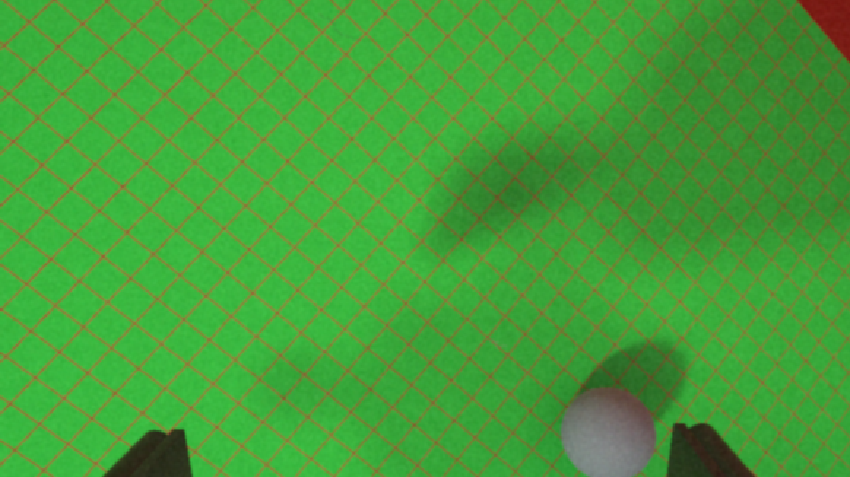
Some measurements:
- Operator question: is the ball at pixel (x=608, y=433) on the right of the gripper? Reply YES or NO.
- YES
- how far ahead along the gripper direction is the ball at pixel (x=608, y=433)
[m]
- 0.052 meters
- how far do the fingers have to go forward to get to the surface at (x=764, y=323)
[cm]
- 10.0 centimeters
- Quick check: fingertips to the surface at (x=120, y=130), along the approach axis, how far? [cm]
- 7.6 centimeters
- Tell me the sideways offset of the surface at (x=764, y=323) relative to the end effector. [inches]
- right: 4.6 inches
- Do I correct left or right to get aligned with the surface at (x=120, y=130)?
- left
